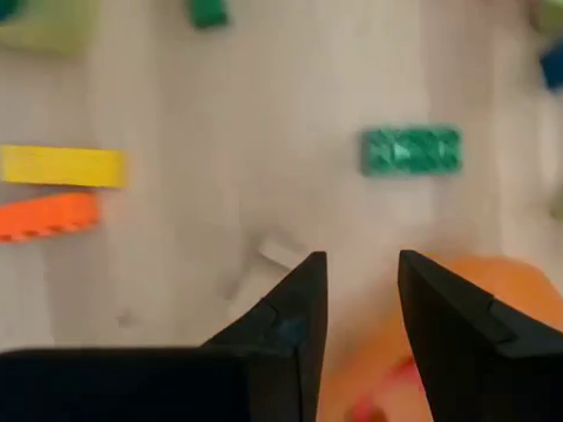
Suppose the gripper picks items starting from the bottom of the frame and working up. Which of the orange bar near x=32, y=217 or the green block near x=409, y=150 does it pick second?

the green block

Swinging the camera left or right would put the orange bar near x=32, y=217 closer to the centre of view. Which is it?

left

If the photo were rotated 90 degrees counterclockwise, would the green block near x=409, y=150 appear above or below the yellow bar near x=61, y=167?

above

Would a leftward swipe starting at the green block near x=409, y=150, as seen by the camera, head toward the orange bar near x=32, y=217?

yes

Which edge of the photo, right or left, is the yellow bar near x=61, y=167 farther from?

right

